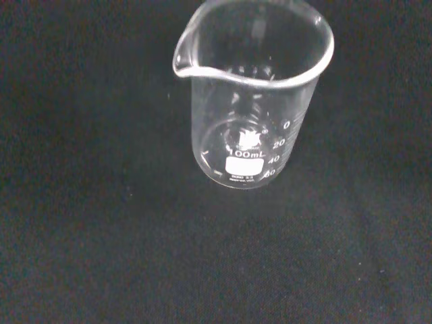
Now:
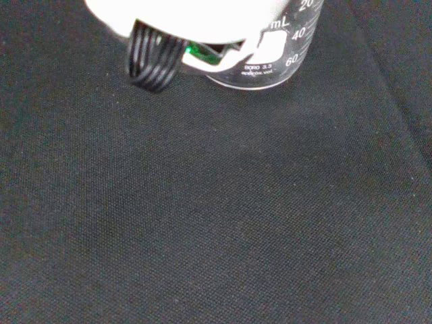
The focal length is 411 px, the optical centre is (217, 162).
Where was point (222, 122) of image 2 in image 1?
[217, 215]
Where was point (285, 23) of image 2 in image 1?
[262, 155]
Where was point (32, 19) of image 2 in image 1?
[75, 123]
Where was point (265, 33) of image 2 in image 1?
[247, 159]
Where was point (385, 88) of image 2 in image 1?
[351, 187]
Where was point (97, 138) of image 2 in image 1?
[121, 228]
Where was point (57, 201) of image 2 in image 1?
[90, 281]
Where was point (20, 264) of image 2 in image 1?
out of view
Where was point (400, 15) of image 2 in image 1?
[372, 117]
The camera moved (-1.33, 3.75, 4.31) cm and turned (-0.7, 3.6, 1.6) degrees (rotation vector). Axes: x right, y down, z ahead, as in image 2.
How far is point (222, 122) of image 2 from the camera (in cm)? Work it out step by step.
Match in image 1: (217, 215)
Lens distortion: small
Without the rotation = (217, 215) rotated by (0.7, -3.6, -1.6) degrees = (193, 210)
Parallax in y = 210 - 122 = 88 px
Pixels from centre = 210 - 162 = 48 px
Depth = (focal length * move down - pixels from centre * move ahead) / parallax = (411 * 3.75 - 48 * 4.31) / 88 = (1541.25 - 206.88) / 88 = 1334.37 / 88 = 15.2 cm
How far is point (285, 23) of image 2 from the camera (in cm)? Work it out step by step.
Match in image 1: (262, 155)
Lens distortion: small
Without the rotation = (262, 155) rotated by (0.7, -3.6, -1.6) degrees = (236, 149)
Parallax in y = 149 - 23 = 126 px
Pixels from centre = 149 - 162 = -13 px
Depth = (focal length * move down - pixels from centre * move ahead) / parallax = (411 * 3.75 - (-13) * 4.31) / 126 = (1541.25 - (-56.03)) / 126 = 1597.28 / 126 = 12.7 cm
